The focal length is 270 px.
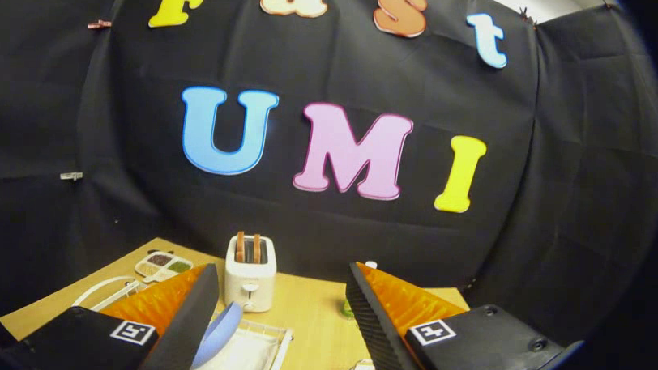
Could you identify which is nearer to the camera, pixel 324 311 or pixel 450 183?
pixel 324 311

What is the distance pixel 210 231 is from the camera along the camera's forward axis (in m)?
0.839

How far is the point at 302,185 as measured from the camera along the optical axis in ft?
2.677

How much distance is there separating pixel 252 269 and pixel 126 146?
684mm

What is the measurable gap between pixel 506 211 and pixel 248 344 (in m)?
1.039

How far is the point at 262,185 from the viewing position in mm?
807

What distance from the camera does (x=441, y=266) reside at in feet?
3.074

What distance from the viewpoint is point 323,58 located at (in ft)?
2.368

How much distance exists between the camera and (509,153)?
85.5cm

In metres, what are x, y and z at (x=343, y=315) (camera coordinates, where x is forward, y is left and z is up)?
(0.631, -0.053, -0.400)

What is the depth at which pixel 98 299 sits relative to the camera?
407mm

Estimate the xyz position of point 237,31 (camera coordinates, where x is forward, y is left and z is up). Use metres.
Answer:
(0.673, 0.274, 0.561)

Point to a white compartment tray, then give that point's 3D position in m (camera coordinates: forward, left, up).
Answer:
(161, 264), at (0.644, 0.481, -0.287)

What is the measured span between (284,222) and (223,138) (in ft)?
1.189

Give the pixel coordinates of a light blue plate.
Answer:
(217, 338)

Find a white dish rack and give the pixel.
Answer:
(243,367)

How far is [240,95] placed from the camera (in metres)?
0.730

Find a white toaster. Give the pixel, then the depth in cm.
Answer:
(249, 273), 54.5 cm

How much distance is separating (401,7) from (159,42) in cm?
86.6

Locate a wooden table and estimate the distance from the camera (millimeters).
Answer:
(322, 314), 643 millimeters

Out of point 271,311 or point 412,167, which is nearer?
point 271,311

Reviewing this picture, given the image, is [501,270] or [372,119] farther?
[501,270]
